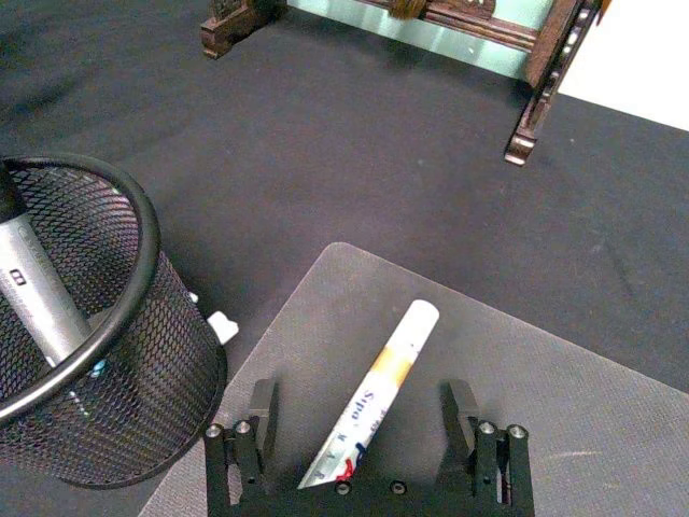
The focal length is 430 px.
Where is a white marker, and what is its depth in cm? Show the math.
Position in the image: (342, 449)
Opposite edges: (356, 391), (388, 409)
Apparent size = √((388 - 356)² + (409 - 391)²) = 37 px
True size ≈ 1.5 cm
Distance = focal length × true size / apparent size = 430 × 1.5 / 37 = 17.4 cm
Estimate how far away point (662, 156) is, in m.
0.285
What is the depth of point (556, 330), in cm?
20.9
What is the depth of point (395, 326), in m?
0.207
